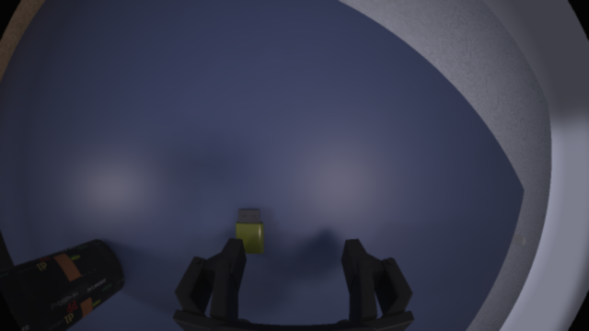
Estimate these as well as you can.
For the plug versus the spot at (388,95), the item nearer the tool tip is the plug.
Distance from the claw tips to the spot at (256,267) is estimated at 37 mm.
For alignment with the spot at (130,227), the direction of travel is left.
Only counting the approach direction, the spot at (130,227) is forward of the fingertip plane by 5 mm.
